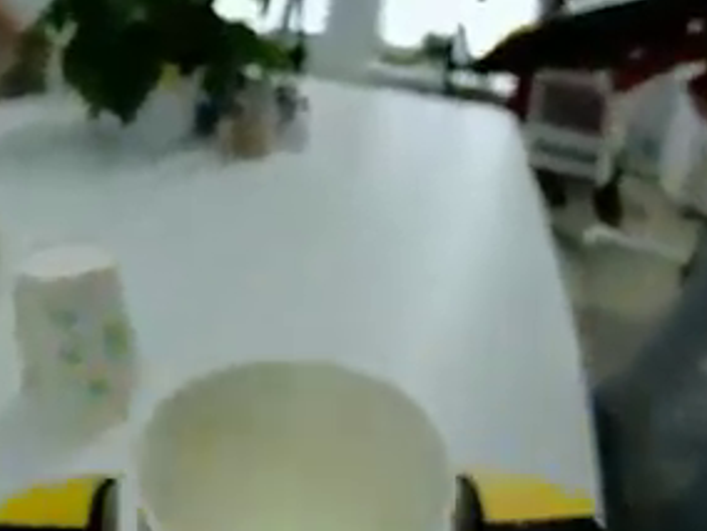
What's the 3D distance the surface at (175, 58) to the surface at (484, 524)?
Roughly 70.9 cm.
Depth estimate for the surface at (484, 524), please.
Roughly 9.0 cm.
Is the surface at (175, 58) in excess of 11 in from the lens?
Yes.
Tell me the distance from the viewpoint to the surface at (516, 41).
Roughly 26.6 cm.
